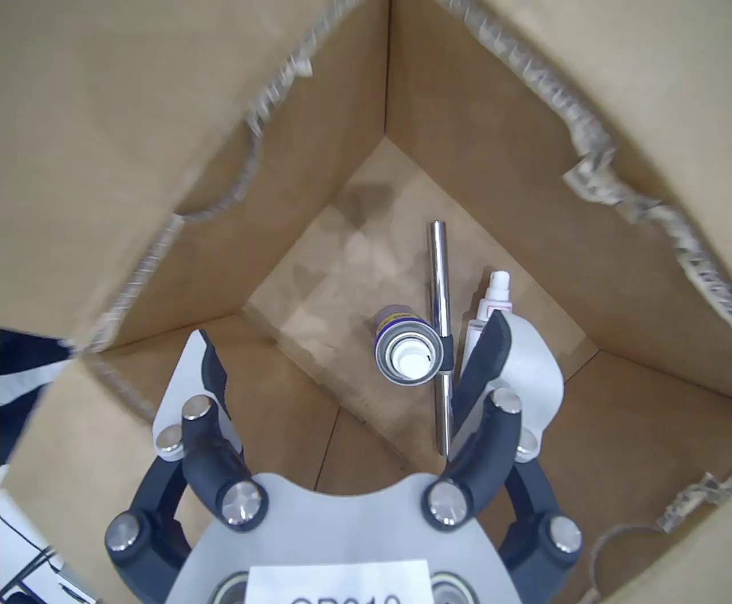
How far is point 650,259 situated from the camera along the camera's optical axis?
0.409 feet

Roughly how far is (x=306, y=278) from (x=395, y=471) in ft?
0.672

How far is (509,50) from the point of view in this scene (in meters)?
0.102

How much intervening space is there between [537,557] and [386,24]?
0.693ft

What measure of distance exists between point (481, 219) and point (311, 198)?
5.78 inches

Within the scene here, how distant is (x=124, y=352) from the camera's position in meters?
0.149

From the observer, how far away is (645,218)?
0.358ft

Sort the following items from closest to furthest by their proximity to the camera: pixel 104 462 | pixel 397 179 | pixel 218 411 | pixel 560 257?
pixel 218 411 → pixel 104 462 → pixel 560 257 → pixel 397 179

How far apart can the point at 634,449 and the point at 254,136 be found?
305mm

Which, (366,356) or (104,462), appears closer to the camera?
(104,462)

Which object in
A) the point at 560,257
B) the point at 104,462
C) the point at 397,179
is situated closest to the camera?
the point at 104,462

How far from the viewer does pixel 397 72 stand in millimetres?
159

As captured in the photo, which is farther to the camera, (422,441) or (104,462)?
(422,441)

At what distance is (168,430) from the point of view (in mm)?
80

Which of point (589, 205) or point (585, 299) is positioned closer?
point (589, 205)

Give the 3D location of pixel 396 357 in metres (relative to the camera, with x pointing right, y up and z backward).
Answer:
(0.029, -0.041, -0.197)

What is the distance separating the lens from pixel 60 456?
0.434ft

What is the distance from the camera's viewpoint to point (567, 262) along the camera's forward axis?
0.609 feet

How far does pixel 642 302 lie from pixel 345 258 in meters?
0.218

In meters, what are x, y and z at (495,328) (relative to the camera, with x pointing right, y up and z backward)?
(0.046, -0.009, -0.090)

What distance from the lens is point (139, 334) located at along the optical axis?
157mm

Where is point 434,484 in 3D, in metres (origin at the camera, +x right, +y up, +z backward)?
(0.017, -0.040, -0.059)

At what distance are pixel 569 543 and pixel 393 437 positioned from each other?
0.248 metres
